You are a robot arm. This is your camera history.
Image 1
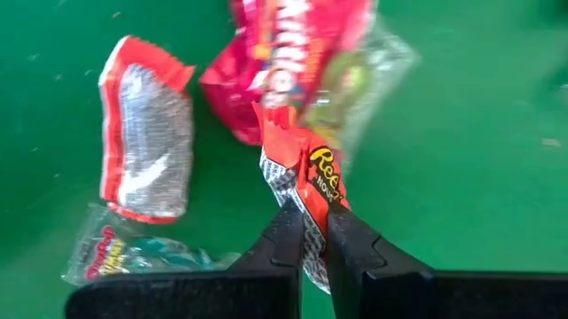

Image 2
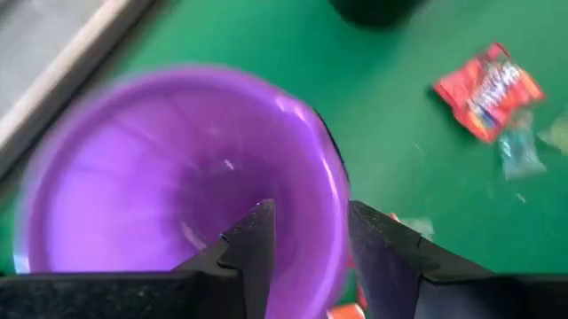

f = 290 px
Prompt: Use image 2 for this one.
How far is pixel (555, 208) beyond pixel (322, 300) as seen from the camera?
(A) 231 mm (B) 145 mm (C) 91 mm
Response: B

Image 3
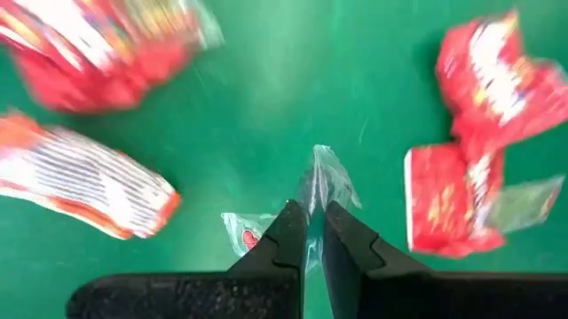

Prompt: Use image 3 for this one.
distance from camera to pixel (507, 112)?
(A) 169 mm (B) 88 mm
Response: A

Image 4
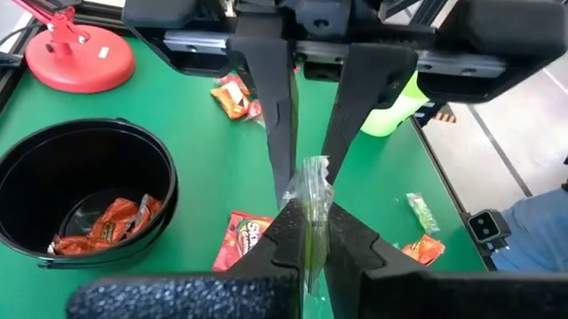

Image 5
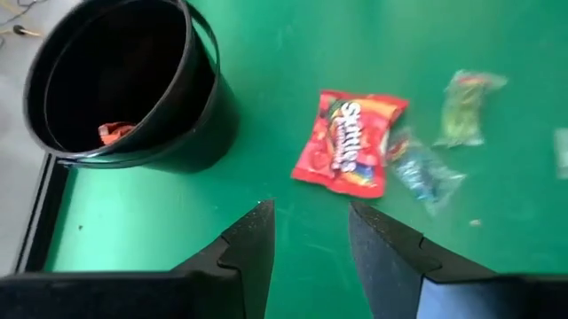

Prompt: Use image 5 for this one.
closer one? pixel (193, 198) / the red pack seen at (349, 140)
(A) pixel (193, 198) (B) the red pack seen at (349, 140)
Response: B

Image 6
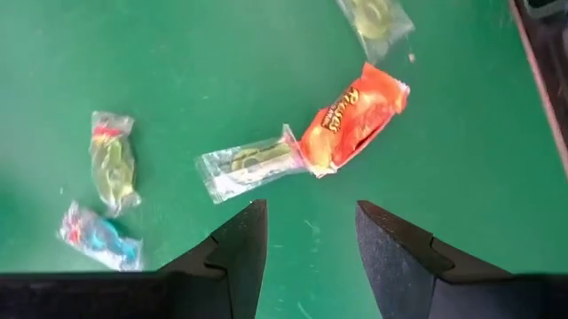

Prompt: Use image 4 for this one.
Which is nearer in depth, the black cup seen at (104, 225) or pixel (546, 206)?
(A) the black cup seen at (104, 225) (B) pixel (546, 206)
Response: A

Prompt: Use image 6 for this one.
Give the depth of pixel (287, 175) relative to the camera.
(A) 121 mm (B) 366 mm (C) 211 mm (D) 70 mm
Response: C

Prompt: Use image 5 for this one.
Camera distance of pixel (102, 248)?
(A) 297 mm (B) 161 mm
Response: A

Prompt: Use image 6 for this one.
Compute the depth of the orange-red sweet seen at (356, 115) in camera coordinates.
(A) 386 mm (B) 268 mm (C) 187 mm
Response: C

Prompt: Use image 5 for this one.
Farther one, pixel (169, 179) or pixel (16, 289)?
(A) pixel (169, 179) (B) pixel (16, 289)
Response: A

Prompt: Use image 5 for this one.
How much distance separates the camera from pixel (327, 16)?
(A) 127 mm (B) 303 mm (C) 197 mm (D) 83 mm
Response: B

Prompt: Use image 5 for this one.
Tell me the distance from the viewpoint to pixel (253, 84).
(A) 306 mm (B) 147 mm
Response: A

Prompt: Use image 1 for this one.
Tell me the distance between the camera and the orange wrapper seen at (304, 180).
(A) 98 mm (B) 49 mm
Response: A

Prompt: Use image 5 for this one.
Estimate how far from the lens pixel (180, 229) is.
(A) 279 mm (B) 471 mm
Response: A

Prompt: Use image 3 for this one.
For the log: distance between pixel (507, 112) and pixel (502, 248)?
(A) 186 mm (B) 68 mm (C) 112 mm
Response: C

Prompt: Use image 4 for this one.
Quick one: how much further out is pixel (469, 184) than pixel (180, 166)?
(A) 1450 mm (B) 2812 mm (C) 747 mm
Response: A

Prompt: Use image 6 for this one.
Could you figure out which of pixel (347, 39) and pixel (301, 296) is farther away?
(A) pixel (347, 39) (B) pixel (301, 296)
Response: B

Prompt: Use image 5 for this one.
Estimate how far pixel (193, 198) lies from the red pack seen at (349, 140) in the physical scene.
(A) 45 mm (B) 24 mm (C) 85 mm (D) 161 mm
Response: D

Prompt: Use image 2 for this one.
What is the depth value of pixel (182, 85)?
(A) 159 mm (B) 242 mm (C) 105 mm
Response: A

